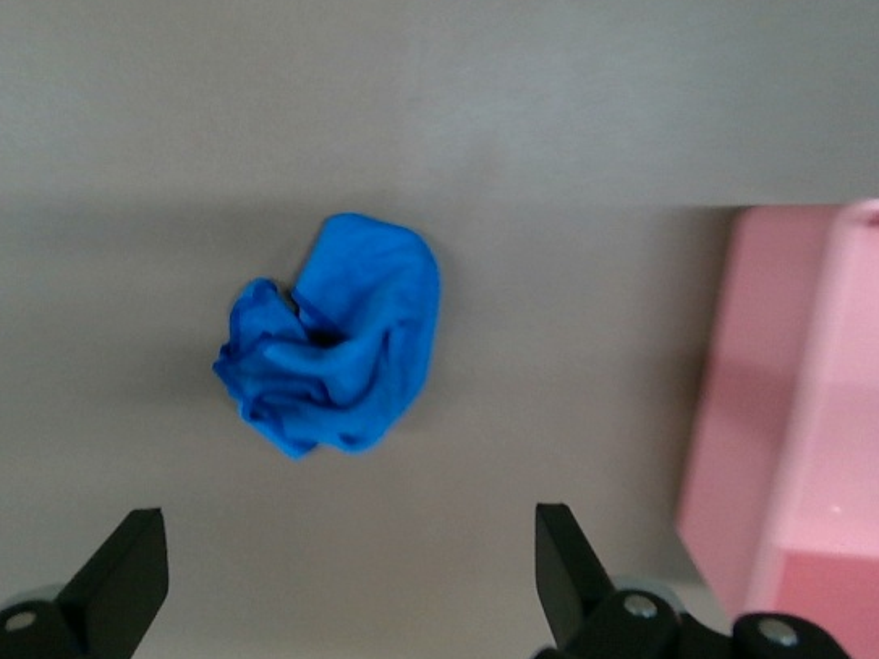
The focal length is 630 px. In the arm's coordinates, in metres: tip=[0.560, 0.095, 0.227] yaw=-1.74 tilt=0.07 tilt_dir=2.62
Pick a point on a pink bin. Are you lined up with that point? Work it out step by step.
Pink bin: at (768, 433)
Going straight down, the gripper lands at: (376, 344)
Offset right in the image: about 0.199 m
Offset up in the image: about -0.043 m
Image right, in the arm's axes = (cos(yaw), sin(yaw)) = (cos(-1.74), sin(-1.74)) = (-0.168, -0.986)
Image up, in the arm's axes = (-sin(yaw), cos(yaw)) = (0.986, -0.168)
Move = offset right * image right + offset up * image up = 0.199 * (-0.168, -0.986) + (-0.043) * (0.986, -0.168) = (-0.076, -0.189) m
Target = tip + move = (0.560, 0.095) + (-0.076, -0.189) = (0.484, -0.094) m
Distance to move = sqrt((-0.076)^2 + (-0.189)^2) = 0.204 m
Lined up (within 0.02 m)? 0.204 >= 0.02, so no
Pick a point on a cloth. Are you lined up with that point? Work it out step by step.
Cloth: at (329, 371)
Going straight down, the gripper lands at: (376, 344)
Offset right in the image: about -0.024 m
Offset up in the image: about -0.012 m
Image right, in the arm's axes = (cos(yaw), sin(yaw)) = (cos(-1.74), sin(-1.74)) = (-0.168, -0.986)
Image up, in the arm's axes = (-sin(yaw), cos(yaw)) = (0.986, -0.168)
Move = offset right * image right + offset up * image up = -0.024 * (-0.168, -0.986) + (-0.012) * (0.986, -0.168) = (-0.008, 0.026) m
Target = tip + move = (0.560, 0.095) + (-0.008, 0.026) = (0.552, 0.121) m
Distance to move = sqrt((-0.008)^2 + 0.026^2) = 0.027 m
Lined up (within 0.02 m)? 0.027 >= 0.02, so no
